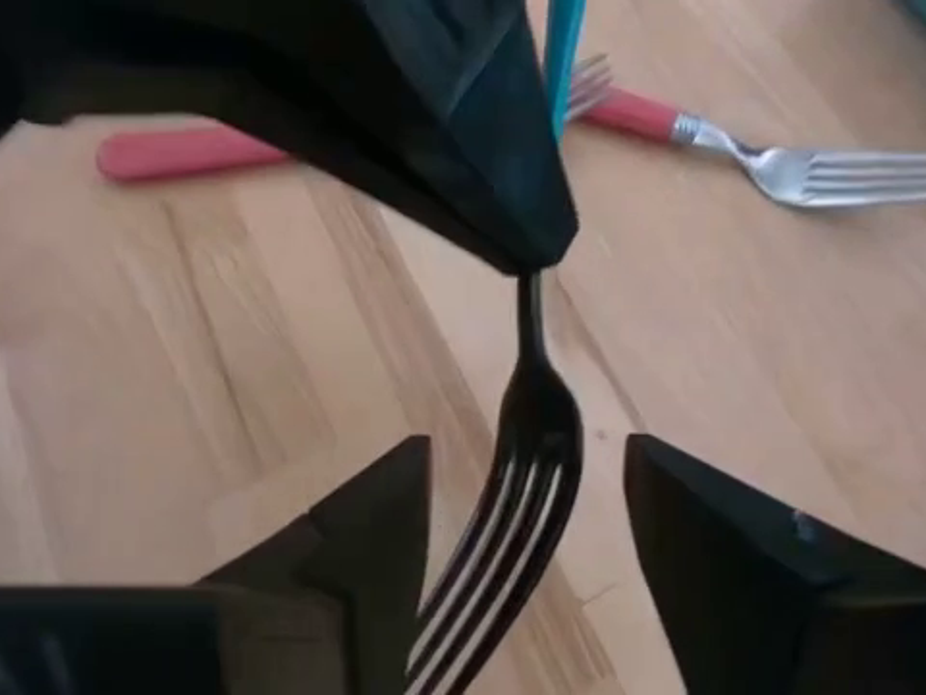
<question>The fork seen at <803, 176>: nearer than 9.3 cm to the end effector's fingertips? (Y/N)</question>
<answer>N.</answer>
